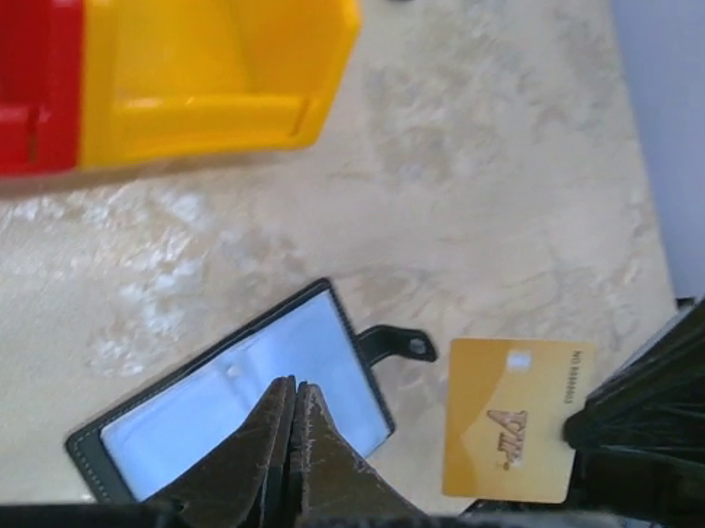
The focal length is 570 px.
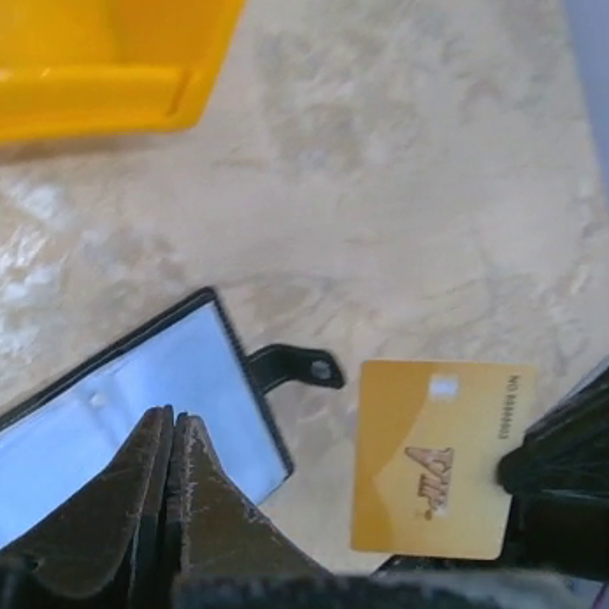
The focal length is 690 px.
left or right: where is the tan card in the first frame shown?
right

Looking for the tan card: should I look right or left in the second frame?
right

